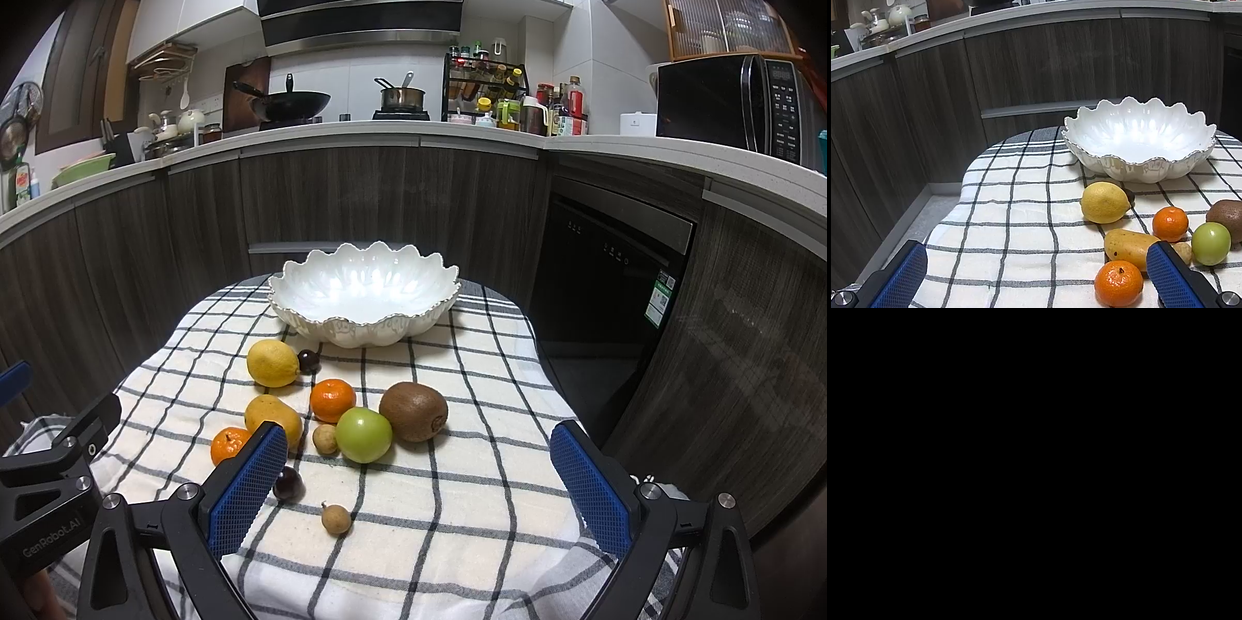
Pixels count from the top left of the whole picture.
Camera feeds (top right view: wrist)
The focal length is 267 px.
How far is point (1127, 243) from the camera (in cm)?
26.0
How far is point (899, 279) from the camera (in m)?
0.08
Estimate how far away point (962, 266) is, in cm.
30.7
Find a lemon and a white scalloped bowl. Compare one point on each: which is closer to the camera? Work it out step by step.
Lemon: pixel (1104, 203), depth ≈ 31.8 cm
White scalloped bowl: pixel (1140, 137), depth ≈ 53.5 cm
Depths: 31.8 < 53.5
Closer: lemon
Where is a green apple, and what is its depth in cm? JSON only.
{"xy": [1211, 243], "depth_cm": 22.9}
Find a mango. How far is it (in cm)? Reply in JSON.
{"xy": [1129, 245], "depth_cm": 25.7}
